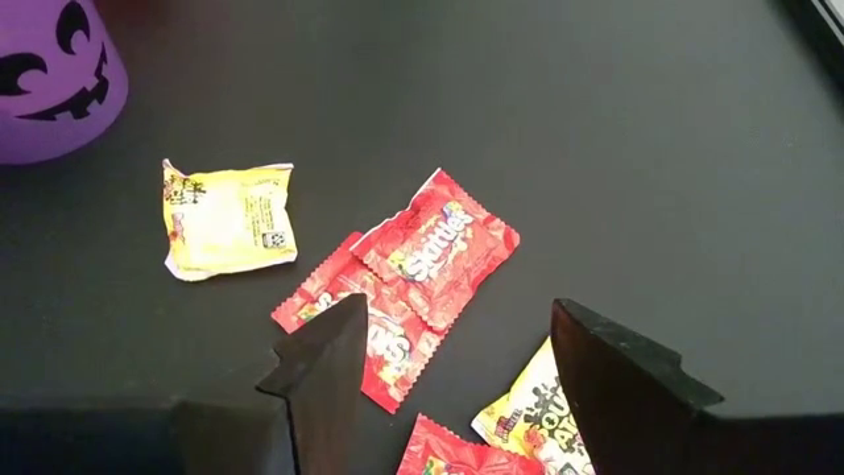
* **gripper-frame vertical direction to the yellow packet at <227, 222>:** down
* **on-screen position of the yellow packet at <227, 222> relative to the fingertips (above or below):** above
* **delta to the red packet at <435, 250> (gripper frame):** 0.6 cm left; 4.0 cm down; 14.1 cm forward
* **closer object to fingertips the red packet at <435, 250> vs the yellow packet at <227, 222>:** the red packet
